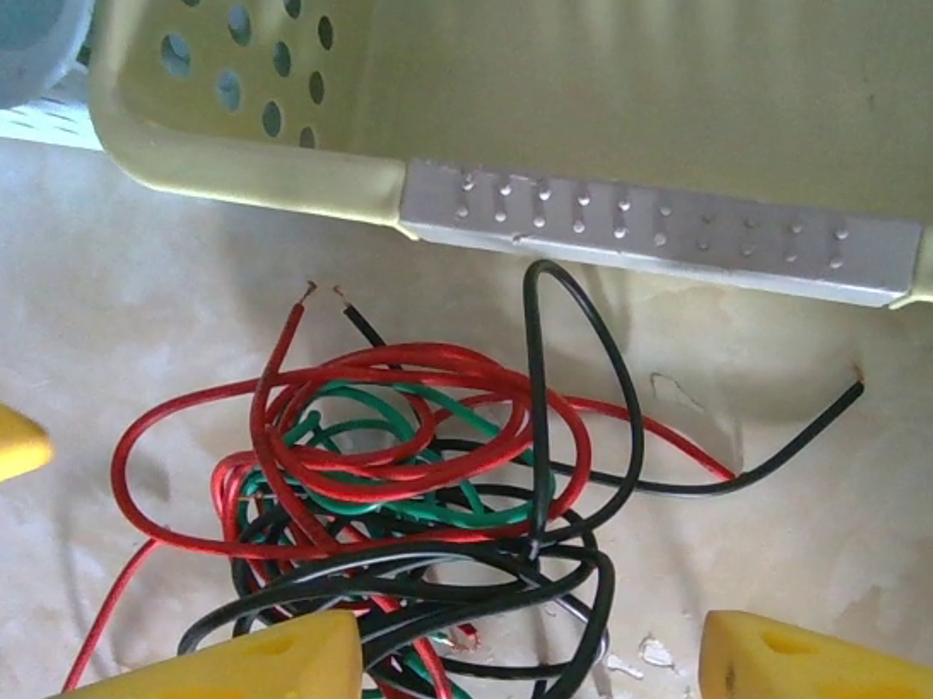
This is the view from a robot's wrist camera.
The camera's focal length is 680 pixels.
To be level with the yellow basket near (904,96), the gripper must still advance 11.5 centimetres.
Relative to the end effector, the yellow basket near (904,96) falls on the right.
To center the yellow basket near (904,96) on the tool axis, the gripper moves 9.6 centimetres to the right and 6.6 centimetres up.
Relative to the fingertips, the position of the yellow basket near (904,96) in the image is higher.
